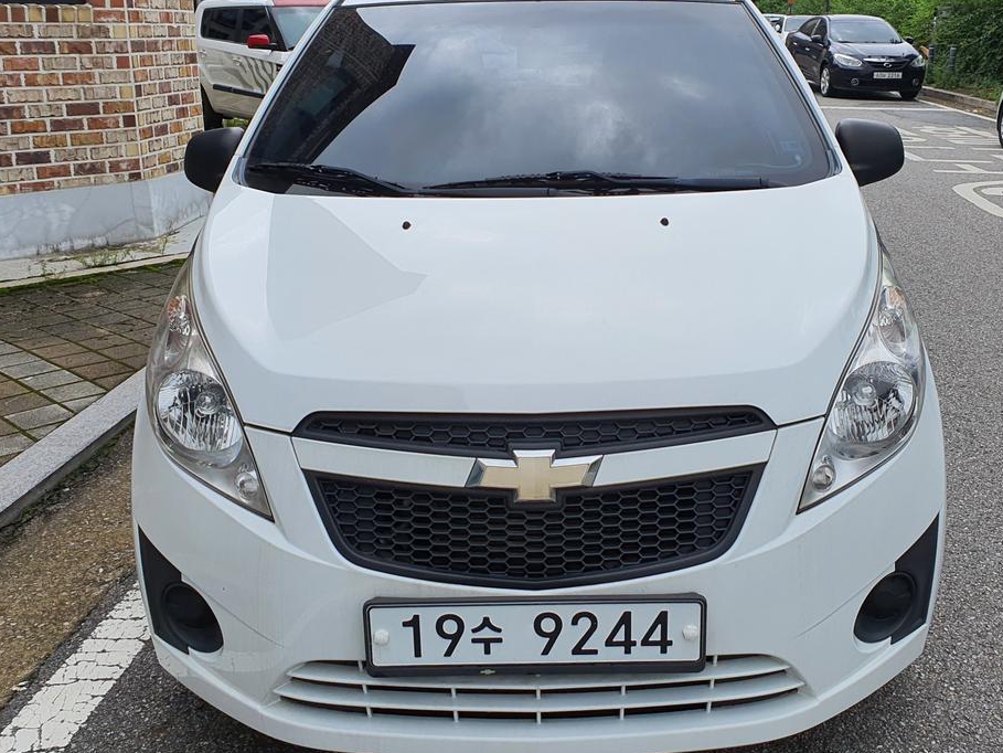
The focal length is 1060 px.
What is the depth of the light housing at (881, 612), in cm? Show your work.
Opposite edges: (891, 573), (892, 641)
True span ≈ 11.8 cm
Apparent span = √((892 - 891)² + (641 - 573)²) = 68 px
Distance = focal length · true span / apparent span = 1060 · 11.8 / 68 = 183.9 cm
